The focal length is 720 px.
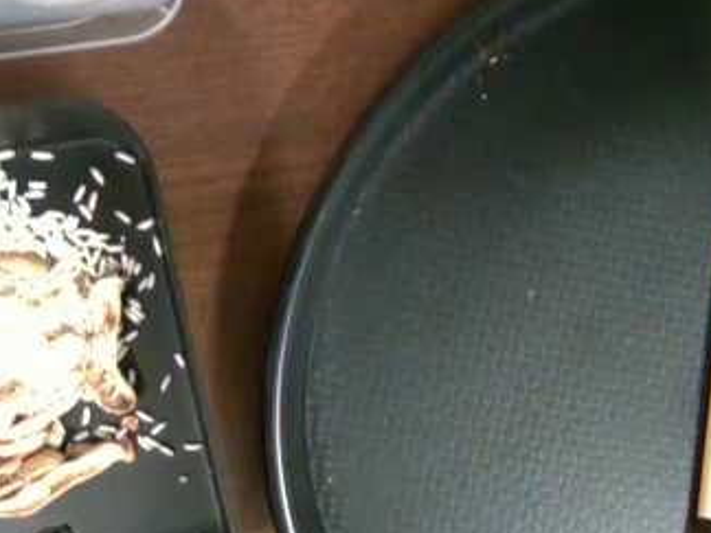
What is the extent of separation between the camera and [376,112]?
0.789ft

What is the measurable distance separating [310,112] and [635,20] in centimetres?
12.5

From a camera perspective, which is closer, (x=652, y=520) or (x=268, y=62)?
(x=268, y=62)

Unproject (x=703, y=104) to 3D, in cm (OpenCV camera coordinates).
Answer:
(13.3, -6.2, 27.0)

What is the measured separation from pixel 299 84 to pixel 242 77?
0.78 inches

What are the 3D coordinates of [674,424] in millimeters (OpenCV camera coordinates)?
(132, 65, 285)

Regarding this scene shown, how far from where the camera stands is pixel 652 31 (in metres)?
0.27

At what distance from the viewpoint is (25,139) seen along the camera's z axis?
0.24m

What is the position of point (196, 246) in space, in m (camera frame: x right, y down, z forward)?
(-0.056, -0.007, 0.257)

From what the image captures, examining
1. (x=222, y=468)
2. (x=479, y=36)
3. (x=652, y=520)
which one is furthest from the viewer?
(x=652, y=520)

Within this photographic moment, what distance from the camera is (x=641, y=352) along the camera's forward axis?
0.28 meters

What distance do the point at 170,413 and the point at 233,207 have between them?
78 millimetres

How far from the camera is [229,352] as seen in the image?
0.861ft

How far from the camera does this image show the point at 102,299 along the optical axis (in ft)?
0.82

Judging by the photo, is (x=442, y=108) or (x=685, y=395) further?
(x=685, y=395)

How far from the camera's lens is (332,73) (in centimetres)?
25.7

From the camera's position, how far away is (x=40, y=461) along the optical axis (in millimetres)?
247

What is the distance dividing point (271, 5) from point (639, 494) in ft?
0.79

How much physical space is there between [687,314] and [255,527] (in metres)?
0.19

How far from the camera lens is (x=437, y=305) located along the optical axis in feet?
0.88

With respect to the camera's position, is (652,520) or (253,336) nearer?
(253,336)

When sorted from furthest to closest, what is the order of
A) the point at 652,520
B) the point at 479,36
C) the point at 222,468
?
the point at 652,520
the point at 222,468
the point at 479,36

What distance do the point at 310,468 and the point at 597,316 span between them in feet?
0.41
